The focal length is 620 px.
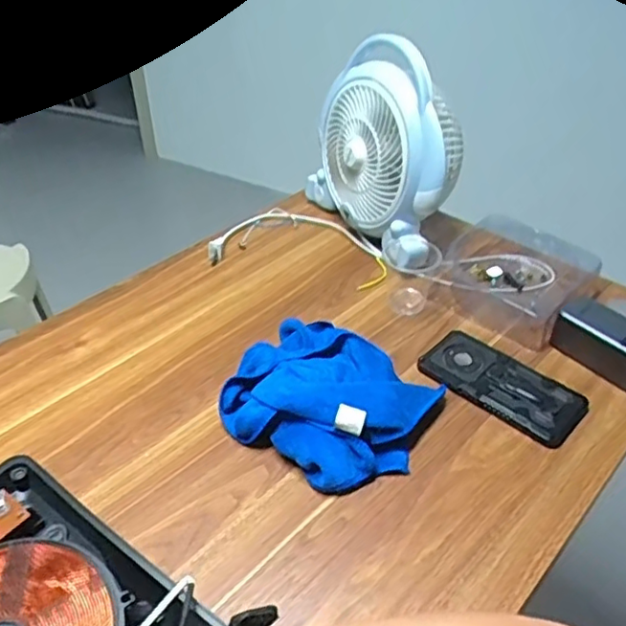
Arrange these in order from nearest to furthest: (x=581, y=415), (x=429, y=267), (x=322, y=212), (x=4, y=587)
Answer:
(x=4, y=587), (x=581, y=415), (x=429, y=267), (x=322, y=212)

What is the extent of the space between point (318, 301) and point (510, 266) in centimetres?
28.7

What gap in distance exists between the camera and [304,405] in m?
0.580

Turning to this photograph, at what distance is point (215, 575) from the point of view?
508mm

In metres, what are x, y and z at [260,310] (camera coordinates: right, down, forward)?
(-0.066, -0.003, 0.790)

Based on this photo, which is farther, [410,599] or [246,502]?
[246,502]

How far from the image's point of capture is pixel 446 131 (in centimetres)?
85.7

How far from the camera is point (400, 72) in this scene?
818 mm

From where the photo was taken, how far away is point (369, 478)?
574 millimetres

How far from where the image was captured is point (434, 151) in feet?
2.558

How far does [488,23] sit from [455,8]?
0.147 metres

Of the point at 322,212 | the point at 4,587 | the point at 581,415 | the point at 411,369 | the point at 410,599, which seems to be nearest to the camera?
the point at 4,587

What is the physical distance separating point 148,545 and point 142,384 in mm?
202

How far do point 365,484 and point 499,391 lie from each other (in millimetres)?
183

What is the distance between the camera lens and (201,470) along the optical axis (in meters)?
0.589

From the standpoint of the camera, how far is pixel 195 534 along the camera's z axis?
21.11 inches

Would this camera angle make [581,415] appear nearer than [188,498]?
No

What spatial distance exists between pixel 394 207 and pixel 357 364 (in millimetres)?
274

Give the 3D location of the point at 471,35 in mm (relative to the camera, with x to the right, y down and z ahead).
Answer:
(350, -612, 1376)

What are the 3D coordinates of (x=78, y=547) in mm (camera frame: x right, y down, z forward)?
(-171, 171, 454)

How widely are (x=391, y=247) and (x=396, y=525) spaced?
1.354 ft

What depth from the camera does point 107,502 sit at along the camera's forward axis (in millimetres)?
561

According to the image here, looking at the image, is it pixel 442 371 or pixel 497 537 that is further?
pixel 442 371
